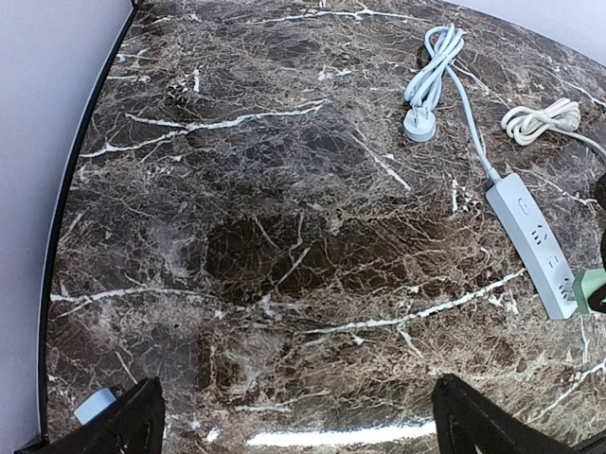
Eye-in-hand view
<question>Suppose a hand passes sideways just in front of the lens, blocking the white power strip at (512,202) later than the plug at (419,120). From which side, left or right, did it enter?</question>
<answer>left</answer>
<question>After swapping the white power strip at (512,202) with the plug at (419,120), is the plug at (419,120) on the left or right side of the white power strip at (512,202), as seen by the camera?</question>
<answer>right</answer>
